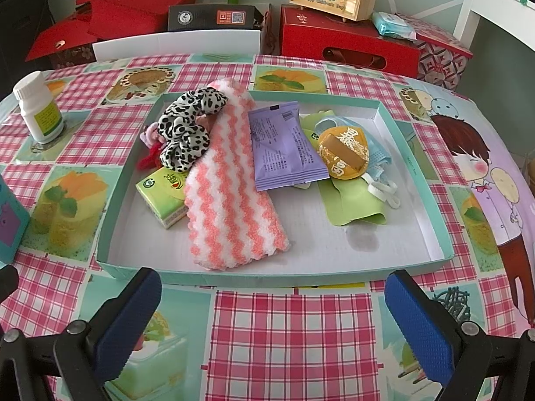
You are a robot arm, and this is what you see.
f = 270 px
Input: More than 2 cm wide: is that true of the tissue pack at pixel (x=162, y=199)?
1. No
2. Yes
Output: 2
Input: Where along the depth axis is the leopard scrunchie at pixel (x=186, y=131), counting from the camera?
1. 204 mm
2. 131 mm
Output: 1
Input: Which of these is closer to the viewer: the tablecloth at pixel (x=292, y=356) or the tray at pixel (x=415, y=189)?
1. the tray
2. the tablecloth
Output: 2
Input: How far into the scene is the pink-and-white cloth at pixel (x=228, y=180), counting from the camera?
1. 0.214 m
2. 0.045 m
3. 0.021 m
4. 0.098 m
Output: 1
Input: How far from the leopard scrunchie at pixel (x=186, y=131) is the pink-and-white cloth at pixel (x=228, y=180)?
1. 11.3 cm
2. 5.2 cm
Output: 2
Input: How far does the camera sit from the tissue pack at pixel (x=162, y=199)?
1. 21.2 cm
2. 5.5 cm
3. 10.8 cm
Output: 1
